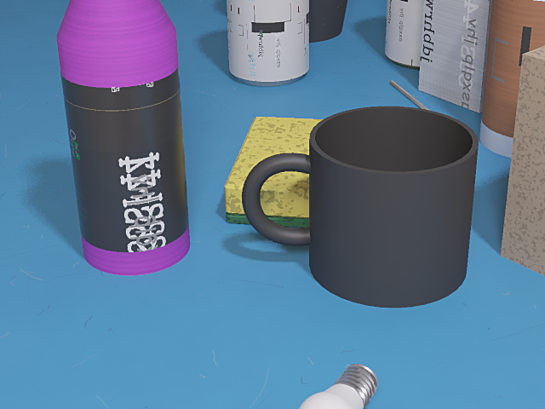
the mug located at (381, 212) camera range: 47.7 cm
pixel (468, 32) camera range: 71.5 cm
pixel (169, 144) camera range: 51.2 cm
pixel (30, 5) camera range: 101.4 cm
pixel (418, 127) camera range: 54.2 cm
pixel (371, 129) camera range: 54.7 cm
